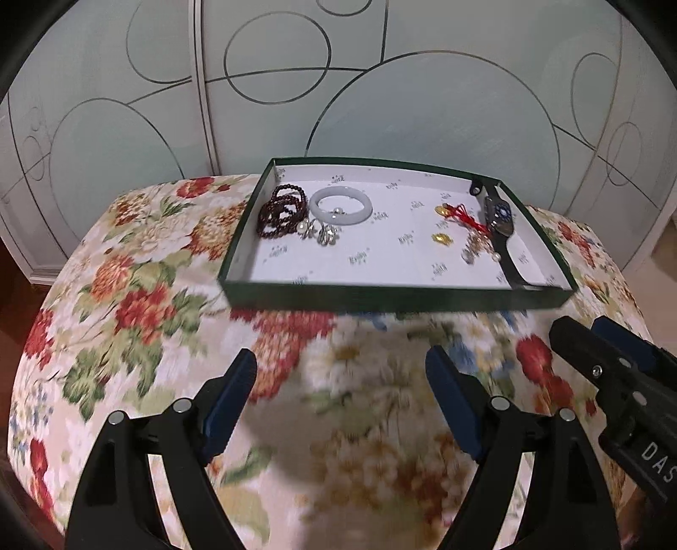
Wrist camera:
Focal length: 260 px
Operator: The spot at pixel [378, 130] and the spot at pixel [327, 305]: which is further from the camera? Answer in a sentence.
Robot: When the spot at pixel [378, 130] and the spot at pixel [327, 305] are compared by camera distance, the farther is the spot at pixel [378, 130].
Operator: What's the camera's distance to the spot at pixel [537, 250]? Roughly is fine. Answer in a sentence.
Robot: The spot at pixel [537, 250] lies at roughly 25 centimeters from the camera.
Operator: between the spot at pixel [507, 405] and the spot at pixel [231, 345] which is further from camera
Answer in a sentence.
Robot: Out of the spot at pixel [507, 405] and the spot at pixel [231, 345], the one further from the camera is the spot at pixel [231, 345].
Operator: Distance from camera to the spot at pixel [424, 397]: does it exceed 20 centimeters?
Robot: no
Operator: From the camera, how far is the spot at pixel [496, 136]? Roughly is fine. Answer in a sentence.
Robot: Judging by eye, the spot at pixel [496, 136] is 31 centimeters from the camera.
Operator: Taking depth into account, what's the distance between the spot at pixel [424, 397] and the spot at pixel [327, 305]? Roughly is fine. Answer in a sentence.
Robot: From the spot at pixel [424, 397] to the spot at pixel [327, 305] it is 9 centimeters.
